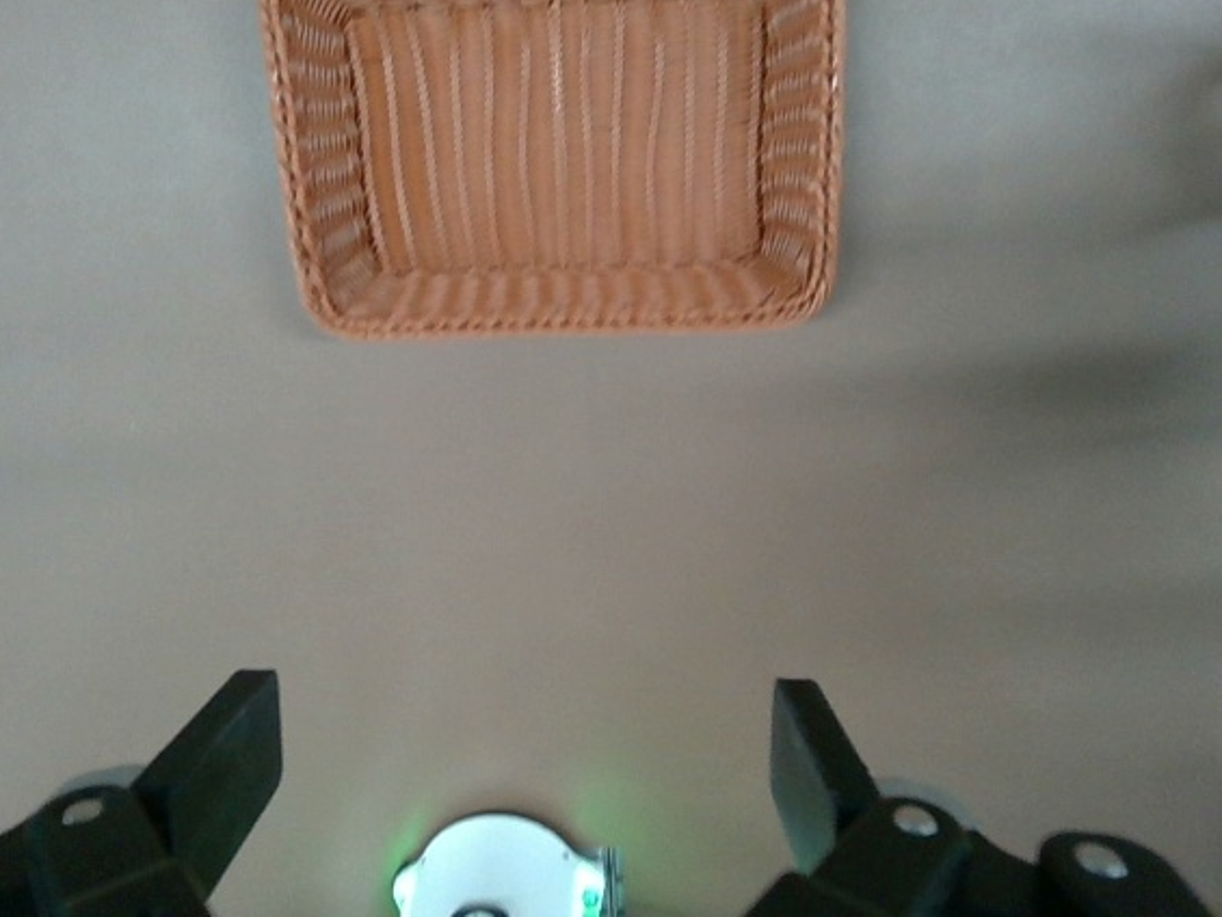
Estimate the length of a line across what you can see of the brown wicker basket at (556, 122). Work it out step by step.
True span ≈ 34.3 cm
Opposite edges: (278, 128), (840, 114)
Span in the image = √((840 - 278)² + (128 - 114)²) = 562 px
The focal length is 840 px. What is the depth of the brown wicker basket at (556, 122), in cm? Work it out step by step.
Depth = focal length × true span / span in the image = 840 × 34.3 / 562 = 51.3 cm
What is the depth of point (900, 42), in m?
0.549
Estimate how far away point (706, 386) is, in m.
0.618
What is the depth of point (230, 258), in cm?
59.8
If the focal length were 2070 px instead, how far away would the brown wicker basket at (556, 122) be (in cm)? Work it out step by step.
Depth = focal length × true span / span in the image = 2070 × 34.3 / 562 = 126.3 cm
